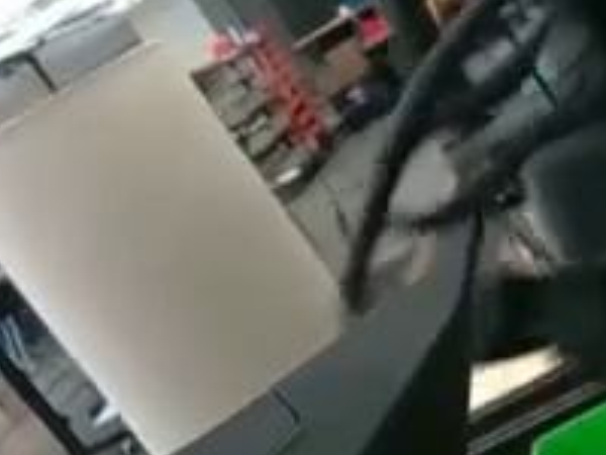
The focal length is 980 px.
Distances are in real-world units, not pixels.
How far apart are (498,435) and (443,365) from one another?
773mm

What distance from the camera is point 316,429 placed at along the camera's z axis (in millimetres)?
71

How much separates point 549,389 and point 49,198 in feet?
1.46

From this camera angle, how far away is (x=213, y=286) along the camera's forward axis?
2.001ft

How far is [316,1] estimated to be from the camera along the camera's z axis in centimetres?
540.5

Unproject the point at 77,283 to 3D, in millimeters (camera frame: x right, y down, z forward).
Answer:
(-122, 30, 606)

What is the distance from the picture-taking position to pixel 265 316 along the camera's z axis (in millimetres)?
622

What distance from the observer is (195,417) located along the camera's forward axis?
623 millimetres

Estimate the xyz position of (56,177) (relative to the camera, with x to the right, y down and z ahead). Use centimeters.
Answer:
(-13.1, -2.9, 58.9)

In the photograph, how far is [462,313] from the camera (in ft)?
0.32

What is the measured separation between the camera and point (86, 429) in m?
5.10

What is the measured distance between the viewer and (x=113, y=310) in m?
0.61

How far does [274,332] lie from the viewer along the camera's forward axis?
24.51 inches

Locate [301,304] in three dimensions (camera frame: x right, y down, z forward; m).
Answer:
(0.002, 0.047, 0.636)
